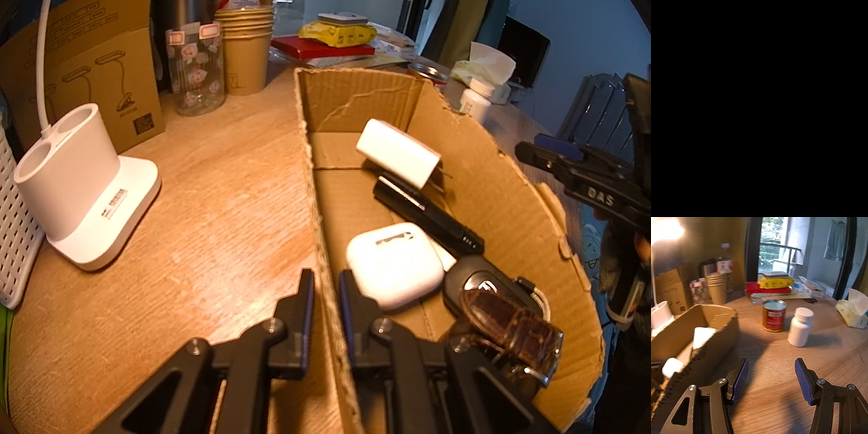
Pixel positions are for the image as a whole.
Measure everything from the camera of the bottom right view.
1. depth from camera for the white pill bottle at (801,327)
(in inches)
Approximately 7.7 in
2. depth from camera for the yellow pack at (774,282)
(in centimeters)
Approximately 38.2 cm
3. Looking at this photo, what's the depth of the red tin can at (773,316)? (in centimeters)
Approximately 23.1 cm
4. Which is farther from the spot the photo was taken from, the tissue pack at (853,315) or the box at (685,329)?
The tissue pack
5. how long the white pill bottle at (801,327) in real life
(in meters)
Approximately 0.082 m
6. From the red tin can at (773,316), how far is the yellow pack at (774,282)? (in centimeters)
Approximately 21.4 cm
